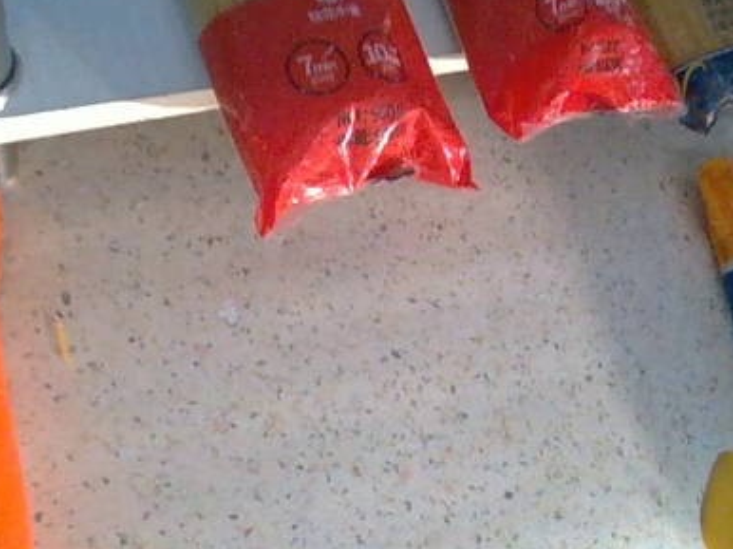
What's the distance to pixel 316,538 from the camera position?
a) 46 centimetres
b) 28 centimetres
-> b)
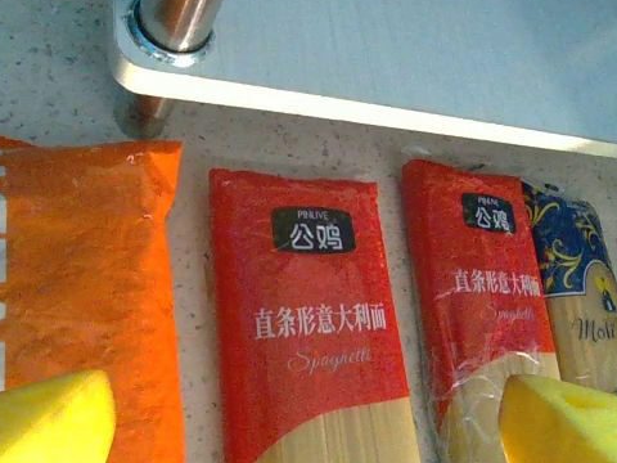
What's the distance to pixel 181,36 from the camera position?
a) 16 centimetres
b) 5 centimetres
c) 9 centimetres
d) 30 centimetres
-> a)
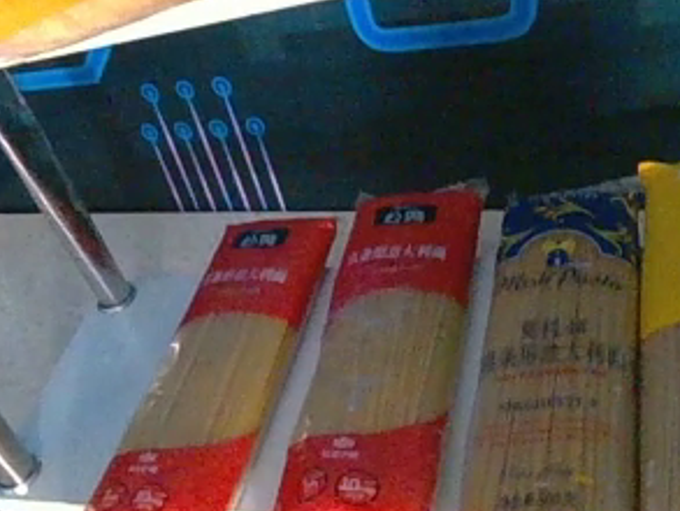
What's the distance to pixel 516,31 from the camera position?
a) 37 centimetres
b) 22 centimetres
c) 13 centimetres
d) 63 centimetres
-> d)
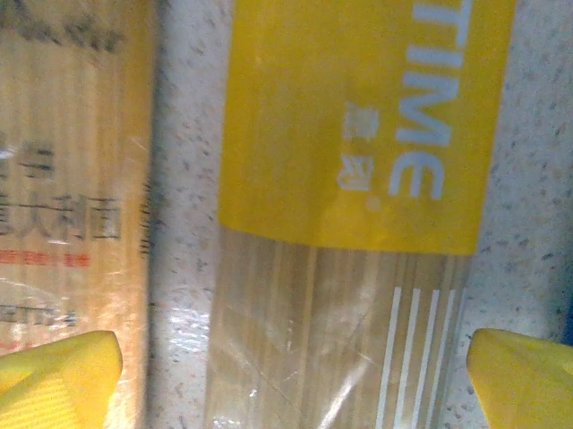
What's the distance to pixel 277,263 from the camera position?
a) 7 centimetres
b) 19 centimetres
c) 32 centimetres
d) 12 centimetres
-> d)
